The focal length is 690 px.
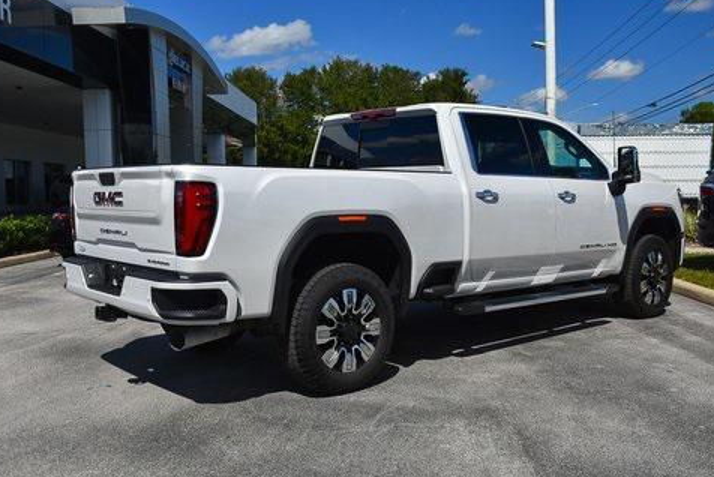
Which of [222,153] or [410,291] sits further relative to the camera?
[222,153]

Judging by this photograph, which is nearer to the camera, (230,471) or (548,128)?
(230,471)

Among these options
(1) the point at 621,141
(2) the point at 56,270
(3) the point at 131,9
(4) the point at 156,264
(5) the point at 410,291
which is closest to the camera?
(4) the point at 156,264

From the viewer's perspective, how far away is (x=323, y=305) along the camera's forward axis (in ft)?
14.3

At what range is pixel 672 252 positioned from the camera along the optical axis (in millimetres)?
7317

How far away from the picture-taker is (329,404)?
4385 millimetres

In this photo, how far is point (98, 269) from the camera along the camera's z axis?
15.3ft

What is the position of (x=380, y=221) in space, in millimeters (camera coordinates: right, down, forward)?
(156, -118, 4657)

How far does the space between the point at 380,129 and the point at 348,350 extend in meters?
2.26

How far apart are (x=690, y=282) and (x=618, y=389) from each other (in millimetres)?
5122

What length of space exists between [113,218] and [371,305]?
1823mm

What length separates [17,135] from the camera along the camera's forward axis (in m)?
31.0

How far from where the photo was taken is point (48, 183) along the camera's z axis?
33.9 m

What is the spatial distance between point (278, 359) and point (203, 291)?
0.82 m

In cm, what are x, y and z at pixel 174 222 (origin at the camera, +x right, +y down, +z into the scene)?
(-104, -9, 390)

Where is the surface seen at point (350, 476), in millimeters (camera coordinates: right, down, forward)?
(-34, 1146, 3329)

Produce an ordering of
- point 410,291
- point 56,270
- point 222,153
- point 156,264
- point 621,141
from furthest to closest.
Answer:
1. point 222,153
2. point 621,141
3. point 56,270
4. point 410,291
5. point 156,264

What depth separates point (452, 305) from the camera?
5.28 meters

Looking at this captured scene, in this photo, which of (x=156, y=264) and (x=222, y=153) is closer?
(x=156, y=264)

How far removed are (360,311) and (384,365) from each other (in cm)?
86

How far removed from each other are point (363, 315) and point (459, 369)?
1.01 meters

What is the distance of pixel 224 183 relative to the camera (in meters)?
3.89

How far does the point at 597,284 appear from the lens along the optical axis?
21.8 feet
